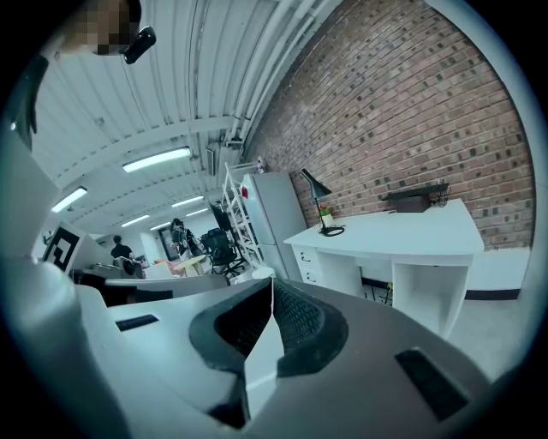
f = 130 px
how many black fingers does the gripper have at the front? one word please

two

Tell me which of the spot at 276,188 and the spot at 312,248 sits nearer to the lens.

The spot at 312,248

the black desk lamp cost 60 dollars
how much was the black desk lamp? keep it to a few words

60 dollars

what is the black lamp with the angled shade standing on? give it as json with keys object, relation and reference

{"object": "black lamp", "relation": "on", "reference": "white desk"}

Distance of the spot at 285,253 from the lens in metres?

1.40 m

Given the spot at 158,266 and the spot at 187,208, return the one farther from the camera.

The spot at 187,208

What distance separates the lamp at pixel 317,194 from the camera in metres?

0.82 m

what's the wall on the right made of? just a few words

reddish-brown bricks

